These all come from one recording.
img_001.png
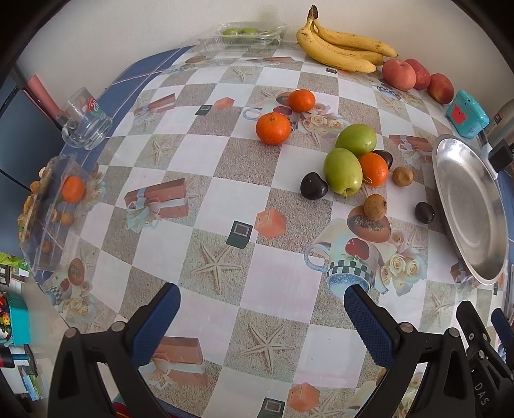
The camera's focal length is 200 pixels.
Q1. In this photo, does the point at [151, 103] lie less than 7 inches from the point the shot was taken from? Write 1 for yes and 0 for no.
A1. 0

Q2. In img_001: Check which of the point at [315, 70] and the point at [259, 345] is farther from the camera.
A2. point at [315, 70]

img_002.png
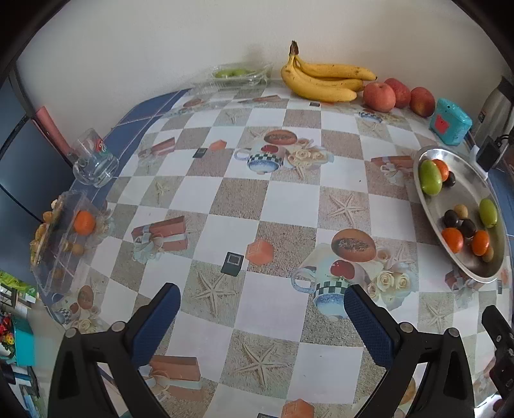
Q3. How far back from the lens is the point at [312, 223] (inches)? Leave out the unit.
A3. 8.7

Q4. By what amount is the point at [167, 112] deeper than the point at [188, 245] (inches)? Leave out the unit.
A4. 7.7

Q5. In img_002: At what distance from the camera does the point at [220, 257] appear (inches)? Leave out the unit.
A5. 8.5

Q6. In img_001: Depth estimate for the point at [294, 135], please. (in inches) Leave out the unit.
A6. 8.9

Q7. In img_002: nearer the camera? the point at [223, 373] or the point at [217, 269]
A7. point at [223, 373]

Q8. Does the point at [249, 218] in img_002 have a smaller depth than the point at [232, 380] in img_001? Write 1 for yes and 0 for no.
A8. 0

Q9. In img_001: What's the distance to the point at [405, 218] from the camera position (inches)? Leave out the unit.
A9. 7.2

